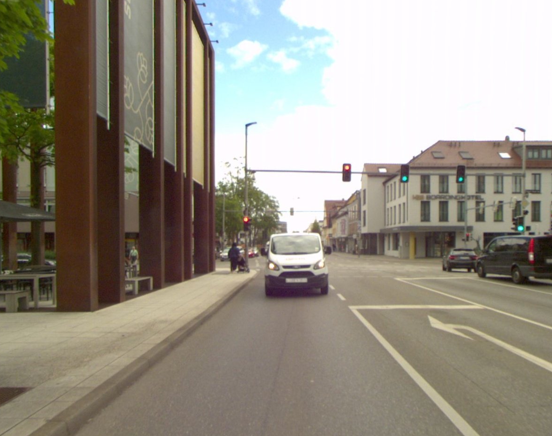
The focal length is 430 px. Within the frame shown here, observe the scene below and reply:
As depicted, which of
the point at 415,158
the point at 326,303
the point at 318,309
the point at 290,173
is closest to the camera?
the point at 318,309

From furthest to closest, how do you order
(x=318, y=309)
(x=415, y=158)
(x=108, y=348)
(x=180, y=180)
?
(x=415, y=158) → (x=180, y=180) → (x=318, y=309) → (x=108, y=348)

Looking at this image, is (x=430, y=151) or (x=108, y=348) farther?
(x=430, y=151)

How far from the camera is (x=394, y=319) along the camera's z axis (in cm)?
920

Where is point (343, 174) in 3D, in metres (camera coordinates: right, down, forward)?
(3.89, -2.40, 24.20)

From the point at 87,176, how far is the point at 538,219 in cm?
5158

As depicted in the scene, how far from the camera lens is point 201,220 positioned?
22871 millimetres

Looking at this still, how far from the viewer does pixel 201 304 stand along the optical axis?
1133cm

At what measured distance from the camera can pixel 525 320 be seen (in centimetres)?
908

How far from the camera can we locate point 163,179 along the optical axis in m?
14.9

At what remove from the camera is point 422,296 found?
13.3 m

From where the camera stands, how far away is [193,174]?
20.4m

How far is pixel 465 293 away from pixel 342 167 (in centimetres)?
1164

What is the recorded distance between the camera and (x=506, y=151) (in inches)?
2004

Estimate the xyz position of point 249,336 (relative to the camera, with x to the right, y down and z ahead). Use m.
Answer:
(-0.47, 2.23, 7.87)

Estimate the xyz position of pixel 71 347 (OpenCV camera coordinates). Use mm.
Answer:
(-3235, 2065, 6782)

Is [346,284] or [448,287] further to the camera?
[346,284]

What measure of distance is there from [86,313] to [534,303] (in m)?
11.7

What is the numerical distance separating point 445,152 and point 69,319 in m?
49.6

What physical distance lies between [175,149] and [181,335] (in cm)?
1082

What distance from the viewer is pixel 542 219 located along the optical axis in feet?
156

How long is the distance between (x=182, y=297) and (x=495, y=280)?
14.2 metres

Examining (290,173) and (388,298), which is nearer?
(388,298)
